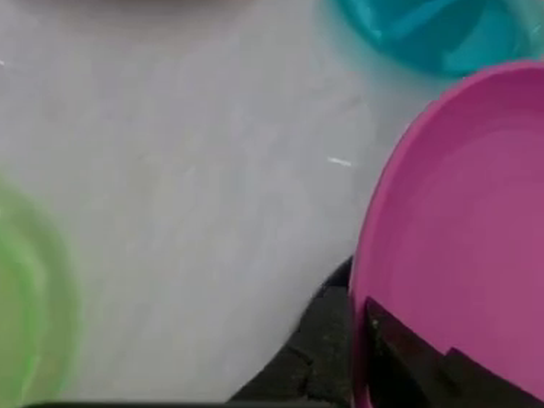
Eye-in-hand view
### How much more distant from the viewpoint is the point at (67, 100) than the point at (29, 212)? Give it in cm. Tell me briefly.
The point at (67, 100) is 3 centimeters farther back.

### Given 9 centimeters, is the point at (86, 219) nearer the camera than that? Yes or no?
no

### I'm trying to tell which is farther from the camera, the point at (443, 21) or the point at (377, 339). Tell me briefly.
The more distant is the point at (443, 21).

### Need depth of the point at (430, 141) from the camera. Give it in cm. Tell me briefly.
14 centimeters from the camera.

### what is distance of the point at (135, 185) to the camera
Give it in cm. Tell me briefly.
22 centimeters or so.

